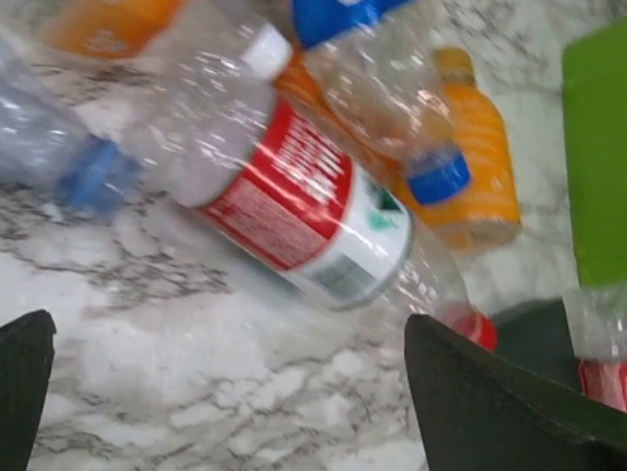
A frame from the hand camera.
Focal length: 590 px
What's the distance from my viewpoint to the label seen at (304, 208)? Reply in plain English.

Judging by eye, the label seen at (304, 208) is 23.9 cm from the camera.

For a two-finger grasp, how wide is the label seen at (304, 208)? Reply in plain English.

Measured across, the label seen at (304, 208) comes to 5.8 cm.

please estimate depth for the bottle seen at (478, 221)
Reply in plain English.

Measured from the camera, the bottle seen at (478, 221) is 30.8 cm away.

